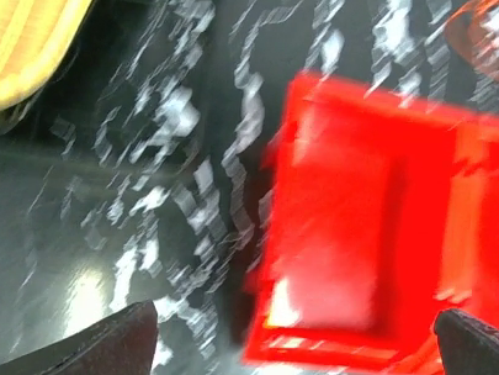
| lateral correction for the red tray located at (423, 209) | right |
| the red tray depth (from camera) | 0.337 meters |
